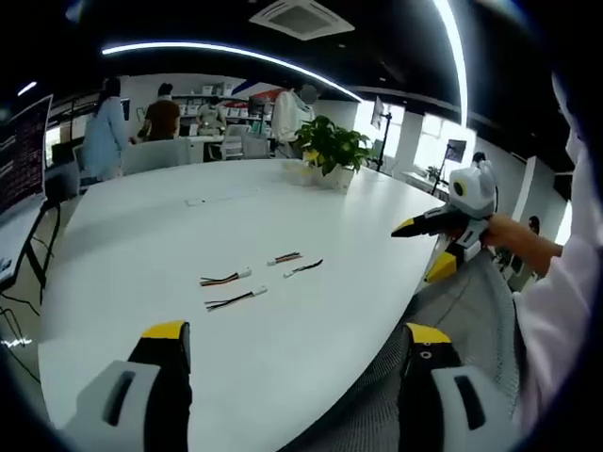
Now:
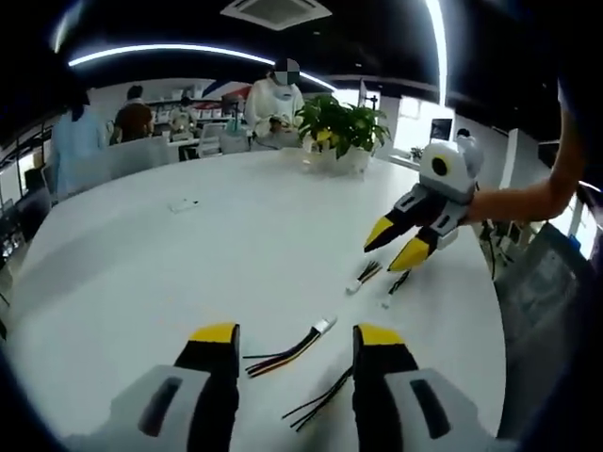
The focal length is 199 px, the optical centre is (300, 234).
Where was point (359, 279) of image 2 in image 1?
[279, 259]
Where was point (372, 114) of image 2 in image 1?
[359, 138]
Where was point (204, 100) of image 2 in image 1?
[233, 98]
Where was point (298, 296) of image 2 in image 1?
[240, 260]
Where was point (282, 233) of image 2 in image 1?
[250, 227]
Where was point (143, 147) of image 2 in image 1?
[167, 147]
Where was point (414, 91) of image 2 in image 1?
[436, 109]
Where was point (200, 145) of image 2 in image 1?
[223, 144]
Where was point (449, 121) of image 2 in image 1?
[464, 143]
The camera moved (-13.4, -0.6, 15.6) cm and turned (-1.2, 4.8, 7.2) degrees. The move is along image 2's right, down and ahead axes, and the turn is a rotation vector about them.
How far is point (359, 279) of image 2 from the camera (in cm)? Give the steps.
Same point in image 1: (279, 259)
Lens distortion: small
Without the rotation = (279, 259) rotated by (1.2, -4.8, -7.2) degrees = (265, 259)
Parallax in x = 265 - 359 = -94 px
Pixels from centre = 265 - 300 = -35 px
Depth = (focal length * move right - pixels from centre * move ahead) / parallax = (199 * (-13.4) - (-35) * 15.6) / (-94) = (-2666.6 - (-546)) / (-94) = -2120.6 / (-94) = 22.6 cm
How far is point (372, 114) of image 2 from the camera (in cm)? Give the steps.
Same point in image 1: (359, 138)
Lens distortion: too large to triangulate
Depth ~ 59.0 cm
